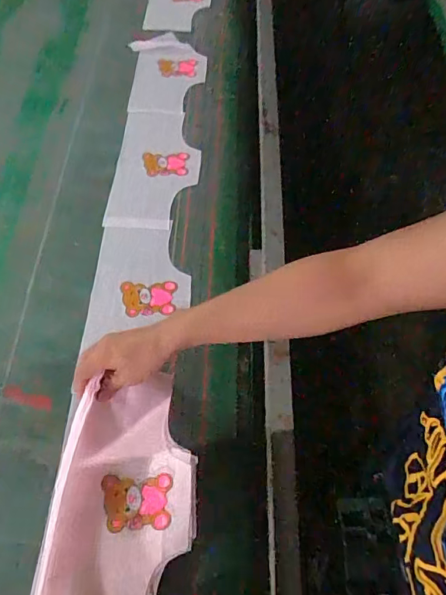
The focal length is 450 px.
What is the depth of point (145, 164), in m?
0.837
